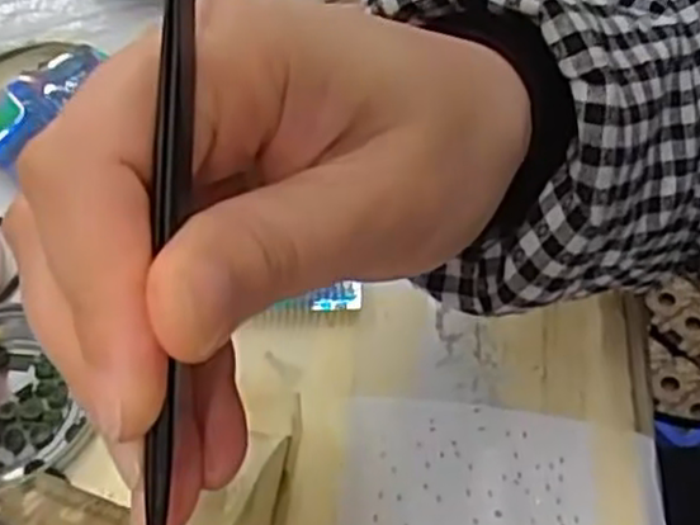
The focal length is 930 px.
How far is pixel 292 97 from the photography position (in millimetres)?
167

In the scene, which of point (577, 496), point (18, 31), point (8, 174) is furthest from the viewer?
point (18, 31)

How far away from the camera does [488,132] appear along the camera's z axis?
193 millimetres

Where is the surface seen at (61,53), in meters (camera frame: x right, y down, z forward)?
(-0.143, -0.104, 0.474)

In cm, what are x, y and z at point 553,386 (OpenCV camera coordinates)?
(7.4, 4.5, 33.4)

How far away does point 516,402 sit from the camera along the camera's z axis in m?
0.333

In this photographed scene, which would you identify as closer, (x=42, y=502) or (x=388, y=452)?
(x=42, y=502)

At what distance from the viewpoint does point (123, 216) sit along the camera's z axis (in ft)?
0.472

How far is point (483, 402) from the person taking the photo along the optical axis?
33.3 centimetres

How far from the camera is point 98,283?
0.144 meters

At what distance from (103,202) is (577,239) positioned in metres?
0.126

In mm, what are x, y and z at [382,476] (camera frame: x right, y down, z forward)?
(11, 72, 317)

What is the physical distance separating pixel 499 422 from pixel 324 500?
0.067 metres

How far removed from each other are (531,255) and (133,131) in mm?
121

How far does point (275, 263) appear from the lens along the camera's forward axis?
156 mm

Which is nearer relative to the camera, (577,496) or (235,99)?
(235,99)

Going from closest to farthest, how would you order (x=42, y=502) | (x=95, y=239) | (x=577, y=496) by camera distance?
1. (x=95, y=239)
2. (x=42, y=502)
3. (x=577, y=496)

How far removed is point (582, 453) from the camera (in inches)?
12.49

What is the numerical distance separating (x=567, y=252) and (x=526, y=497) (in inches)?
4.41

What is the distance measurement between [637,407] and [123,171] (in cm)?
23.9

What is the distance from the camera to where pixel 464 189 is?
0.616 feet

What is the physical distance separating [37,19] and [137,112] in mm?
384

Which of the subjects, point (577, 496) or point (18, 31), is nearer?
point (577, 496)
